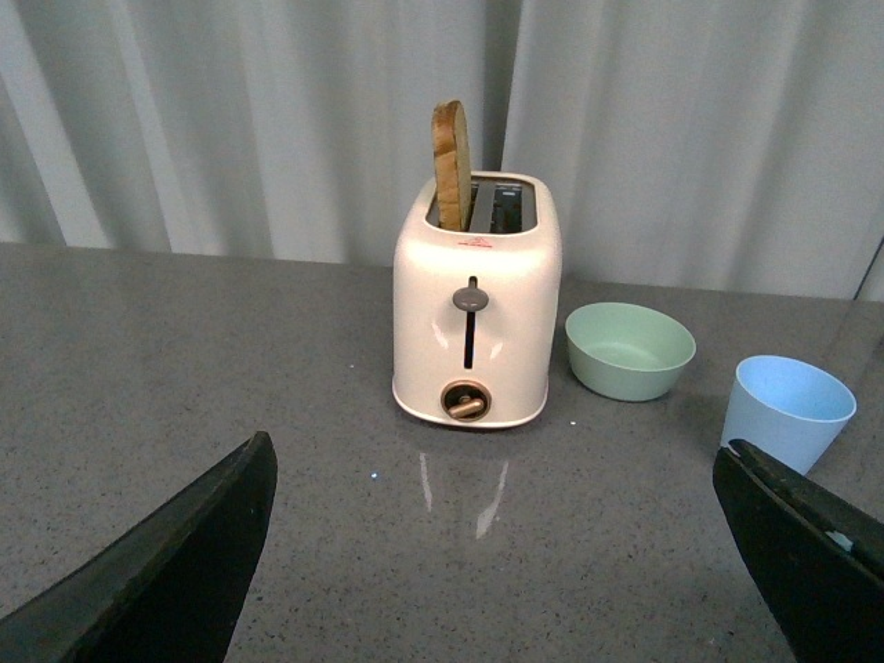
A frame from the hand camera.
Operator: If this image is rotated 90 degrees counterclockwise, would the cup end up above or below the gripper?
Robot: Above
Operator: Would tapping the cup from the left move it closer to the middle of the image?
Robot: No
